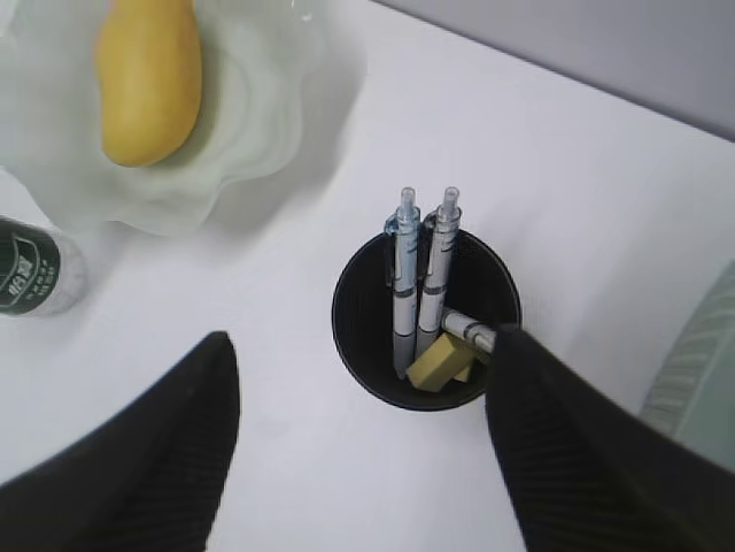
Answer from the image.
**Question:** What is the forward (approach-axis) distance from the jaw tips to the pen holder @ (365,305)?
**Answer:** Around 14.3 cm

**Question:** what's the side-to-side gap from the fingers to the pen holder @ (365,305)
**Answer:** 0.3 cm right

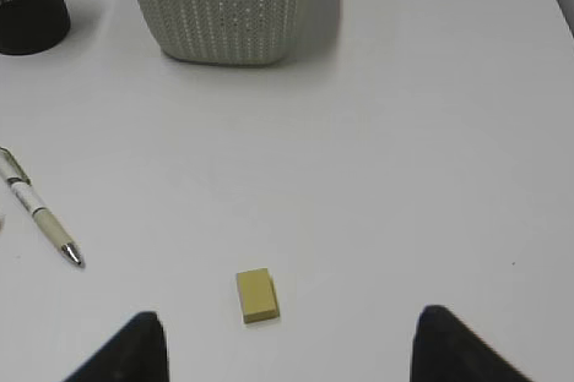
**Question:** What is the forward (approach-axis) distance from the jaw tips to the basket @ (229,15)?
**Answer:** Around 40.6 cm

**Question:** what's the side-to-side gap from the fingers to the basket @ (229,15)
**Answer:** 4.2 cm left

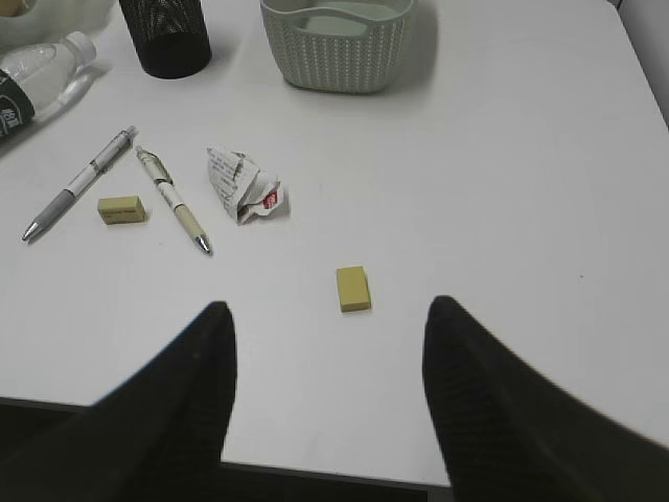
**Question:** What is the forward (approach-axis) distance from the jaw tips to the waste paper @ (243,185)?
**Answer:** Around 30.1 cm

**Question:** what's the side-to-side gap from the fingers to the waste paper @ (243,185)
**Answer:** 6.7 cm left

